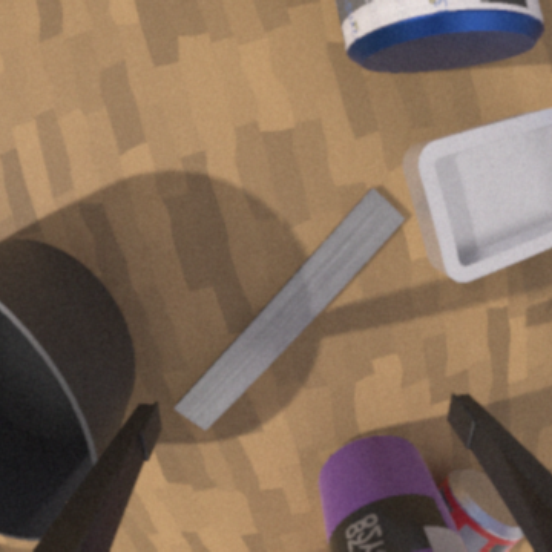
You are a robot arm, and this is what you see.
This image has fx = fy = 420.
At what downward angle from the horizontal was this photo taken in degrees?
75 degrees

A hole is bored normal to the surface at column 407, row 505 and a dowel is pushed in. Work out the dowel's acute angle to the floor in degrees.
0 degrees

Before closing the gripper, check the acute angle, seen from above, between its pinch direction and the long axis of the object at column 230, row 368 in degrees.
48 degrees

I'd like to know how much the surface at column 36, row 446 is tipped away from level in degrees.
84 degrees

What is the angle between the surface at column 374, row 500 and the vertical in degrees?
0 degrees

